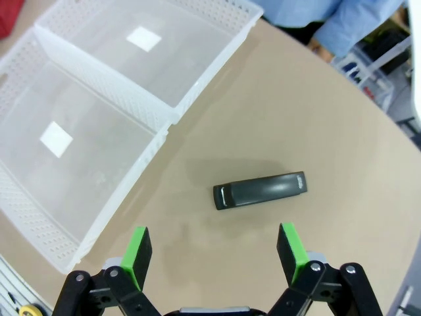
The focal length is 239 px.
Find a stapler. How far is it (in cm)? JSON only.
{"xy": [259, 190], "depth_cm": 26.6}
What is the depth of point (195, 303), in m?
0.282
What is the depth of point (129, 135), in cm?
31.0
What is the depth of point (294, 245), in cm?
11.1
